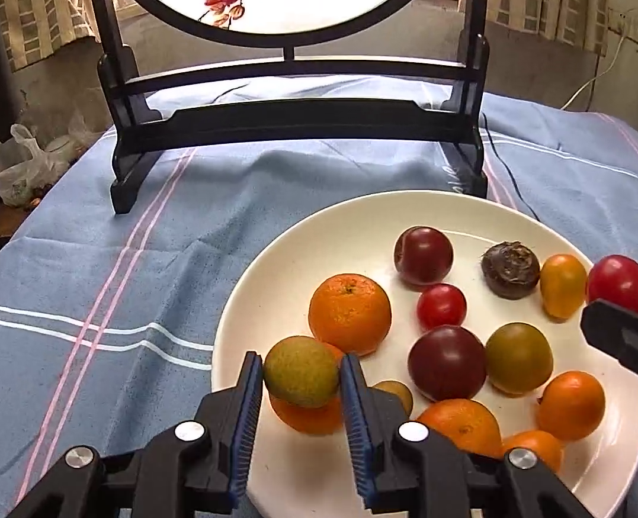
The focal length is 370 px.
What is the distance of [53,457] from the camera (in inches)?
5.74

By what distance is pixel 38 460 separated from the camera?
143mm

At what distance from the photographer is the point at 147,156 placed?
354mm

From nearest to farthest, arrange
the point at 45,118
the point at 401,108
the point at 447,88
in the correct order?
the point at 401,108 < the point at 447,88 < the point at 45,118

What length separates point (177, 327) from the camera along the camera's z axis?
0.213m

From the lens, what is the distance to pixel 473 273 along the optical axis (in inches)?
9.38

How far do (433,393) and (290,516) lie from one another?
0.086 meters

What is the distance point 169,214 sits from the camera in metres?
0.297

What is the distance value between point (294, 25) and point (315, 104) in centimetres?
8.1

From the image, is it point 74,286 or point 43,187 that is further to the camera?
point 43,187

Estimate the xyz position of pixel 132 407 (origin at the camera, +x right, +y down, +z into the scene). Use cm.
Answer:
(-10.2, 8.2, 17.0)

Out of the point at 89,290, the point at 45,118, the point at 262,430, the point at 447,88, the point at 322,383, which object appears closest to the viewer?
the point at 322,383

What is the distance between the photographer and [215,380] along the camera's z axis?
0.521 ft

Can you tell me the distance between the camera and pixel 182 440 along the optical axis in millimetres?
70

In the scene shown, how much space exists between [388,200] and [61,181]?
0.368 metres

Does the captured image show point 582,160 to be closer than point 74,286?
No

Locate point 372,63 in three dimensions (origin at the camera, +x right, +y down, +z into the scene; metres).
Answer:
(0.049, -0.174, 0.288)

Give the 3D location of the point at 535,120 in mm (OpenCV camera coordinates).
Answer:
(325, -209, 448)

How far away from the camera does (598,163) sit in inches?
14.78

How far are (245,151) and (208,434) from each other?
13.20 inches

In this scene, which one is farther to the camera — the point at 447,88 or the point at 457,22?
the point at 457,22

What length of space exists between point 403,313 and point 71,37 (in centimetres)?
99.4

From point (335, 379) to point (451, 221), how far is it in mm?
177
